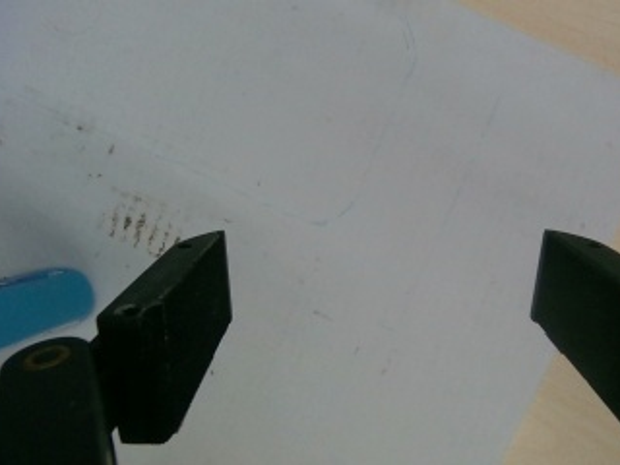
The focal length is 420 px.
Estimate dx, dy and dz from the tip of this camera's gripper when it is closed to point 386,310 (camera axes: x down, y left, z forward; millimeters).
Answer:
(54, -44, 222)

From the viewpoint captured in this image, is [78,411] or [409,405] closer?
[78,411]

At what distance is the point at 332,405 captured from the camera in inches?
13.45

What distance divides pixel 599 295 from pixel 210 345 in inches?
3.12

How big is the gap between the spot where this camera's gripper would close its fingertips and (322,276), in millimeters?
228

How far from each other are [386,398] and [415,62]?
26.8cm

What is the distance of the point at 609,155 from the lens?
30.9cm

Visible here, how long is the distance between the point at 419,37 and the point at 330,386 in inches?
11.28

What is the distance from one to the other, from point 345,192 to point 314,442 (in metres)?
0.206

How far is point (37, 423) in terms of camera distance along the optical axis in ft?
0.178

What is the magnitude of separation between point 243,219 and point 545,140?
24.6 cm

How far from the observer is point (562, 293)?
0.088 meters

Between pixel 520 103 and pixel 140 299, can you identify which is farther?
pixel 520 103

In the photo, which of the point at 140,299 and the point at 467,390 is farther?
the point at 467,390

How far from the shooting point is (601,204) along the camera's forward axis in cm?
31.0

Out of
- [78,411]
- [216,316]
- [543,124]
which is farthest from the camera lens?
[543,124]

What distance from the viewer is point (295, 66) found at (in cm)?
33.4

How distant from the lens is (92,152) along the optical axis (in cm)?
35.5

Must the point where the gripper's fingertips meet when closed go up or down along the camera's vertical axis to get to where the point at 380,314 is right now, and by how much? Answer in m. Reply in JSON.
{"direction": "down", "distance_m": 0.057}

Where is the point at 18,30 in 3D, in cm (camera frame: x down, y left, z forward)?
(-16.5, 23.6, 35.9)

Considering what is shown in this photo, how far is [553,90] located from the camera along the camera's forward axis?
0.312 m

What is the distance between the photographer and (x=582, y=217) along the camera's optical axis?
31.3 centimetres

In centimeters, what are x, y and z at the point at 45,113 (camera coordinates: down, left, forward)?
(-9.7, 21.5, 35.9)

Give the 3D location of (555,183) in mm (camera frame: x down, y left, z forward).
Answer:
(-39, -191, 314)

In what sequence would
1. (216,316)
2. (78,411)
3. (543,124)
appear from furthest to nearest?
(543,124), (216,316), (78,411)

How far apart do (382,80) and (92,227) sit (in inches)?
10.38

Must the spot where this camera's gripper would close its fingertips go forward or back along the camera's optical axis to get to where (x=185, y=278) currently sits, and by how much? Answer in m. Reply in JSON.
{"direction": "back", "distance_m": 0.030}
